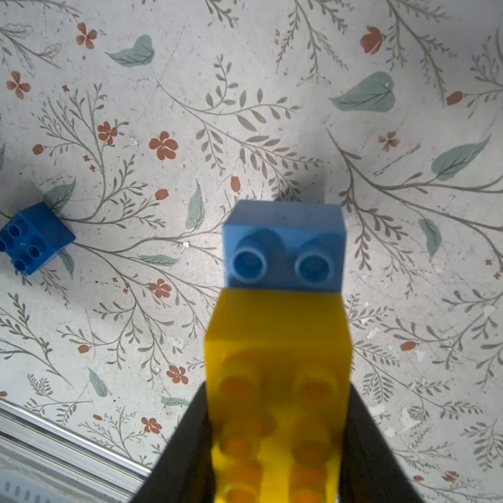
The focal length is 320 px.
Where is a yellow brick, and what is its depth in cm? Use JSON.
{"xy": [276, 337], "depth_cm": 7.0}
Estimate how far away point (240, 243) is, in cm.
8.3
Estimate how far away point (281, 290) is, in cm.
8.5
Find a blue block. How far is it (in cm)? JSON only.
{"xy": [282, 238], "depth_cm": 8.4}
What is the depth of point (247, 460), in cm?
7.4
